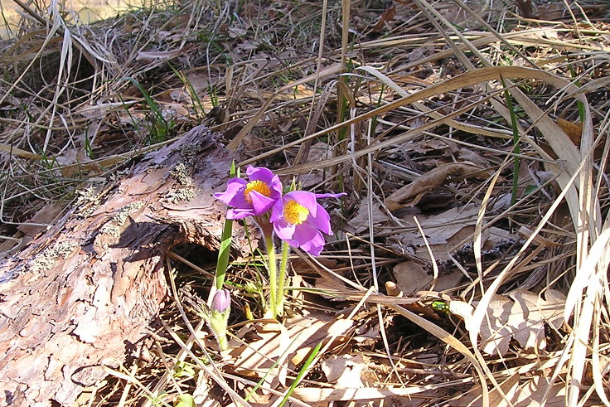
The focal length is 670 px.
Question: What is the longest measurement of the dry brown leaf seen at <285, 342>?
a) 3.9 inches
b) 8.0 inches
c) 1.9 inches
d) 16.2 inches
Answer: a

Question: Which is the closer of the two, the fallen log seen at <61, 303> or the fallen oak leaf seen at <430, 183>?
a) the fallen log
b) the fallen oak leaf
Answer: a

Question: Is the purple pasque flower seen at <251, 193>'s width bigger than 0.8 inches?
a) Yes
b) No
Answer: a

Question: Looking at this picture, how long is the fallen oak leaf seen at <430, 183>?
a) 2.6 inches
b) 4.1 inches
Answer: b

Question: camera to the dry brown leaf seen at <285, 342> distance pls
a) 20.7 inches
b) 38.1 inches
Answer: a

